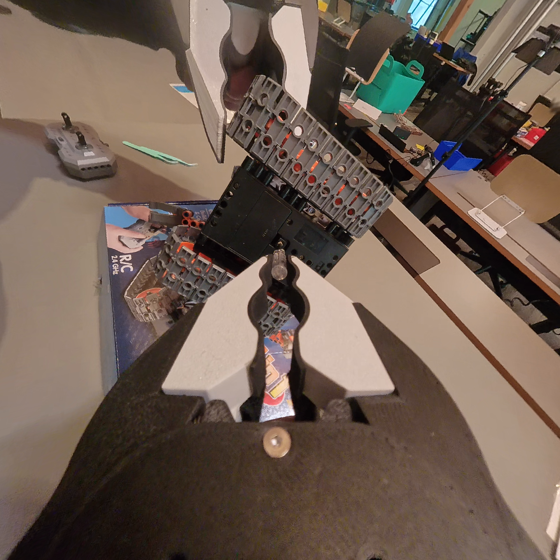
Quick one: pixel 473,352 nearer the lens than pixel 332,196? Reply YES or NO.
NO
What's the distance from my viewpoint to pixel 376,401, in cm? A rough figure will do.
6
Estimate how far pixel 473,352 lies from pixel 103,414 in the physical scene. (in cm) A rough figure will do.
50
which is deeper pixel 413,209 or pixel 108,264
pixel 413,209
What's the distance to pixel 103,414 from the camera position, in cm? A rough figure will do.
6
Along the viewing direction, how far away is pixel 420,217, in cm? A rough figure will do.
197
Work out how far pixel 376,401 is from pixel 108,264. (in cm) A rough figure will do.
27
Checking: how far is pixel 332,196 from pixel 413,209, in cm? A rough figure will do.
224
